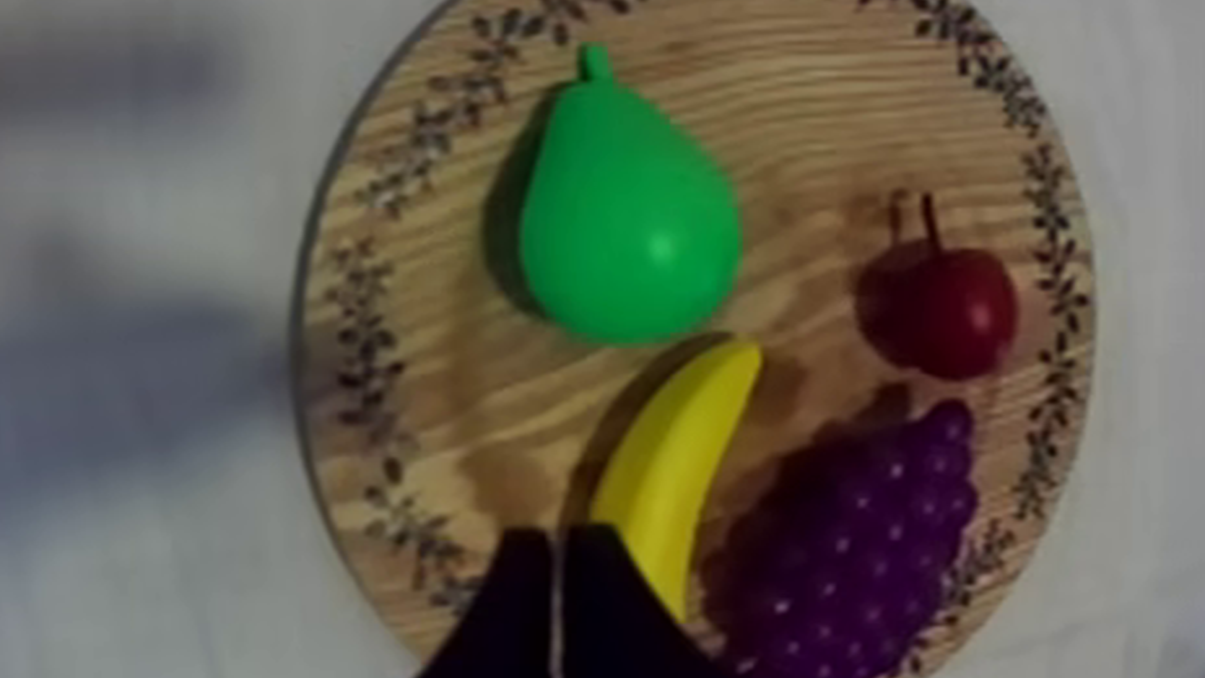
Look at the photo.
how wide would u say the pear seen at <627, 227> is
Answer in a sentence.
The pear seen at <627, 227> has a width of 6.8 cm.

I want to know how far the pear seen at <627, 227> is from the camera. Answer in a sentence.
The estimated depth of the pear seen at <627, 227> from the camera is 30.0 cm.

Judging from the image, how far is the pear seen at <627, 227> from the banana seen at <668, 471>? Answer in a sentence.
The actual distance between the pear seen at <627, 227> and the banana seen at <668, 471> is close to 8.5 cm.

